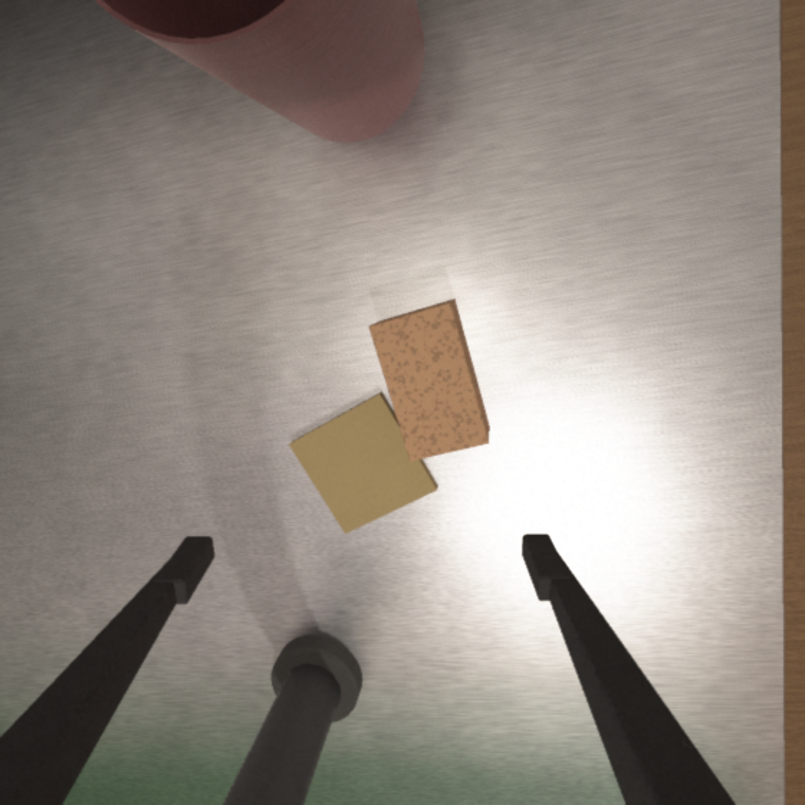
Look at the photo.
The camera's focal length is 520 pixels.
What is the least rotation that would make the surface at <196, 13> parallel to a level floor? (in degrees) 88
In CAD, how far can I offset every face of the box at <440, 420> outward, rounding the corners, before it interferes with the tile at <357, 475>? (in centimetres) 0.5
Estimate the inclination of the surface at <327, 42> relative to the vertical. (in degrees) 2
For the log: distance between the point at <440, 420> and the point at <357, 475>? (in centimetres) 10.6
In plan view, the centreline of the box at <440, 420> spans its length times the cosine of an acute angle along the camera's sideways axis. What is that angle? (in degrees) 73
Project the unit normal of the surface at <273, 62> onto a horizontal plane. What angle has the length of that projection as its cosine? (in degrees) 2
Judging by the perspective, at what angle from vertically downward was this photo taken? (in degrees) 18
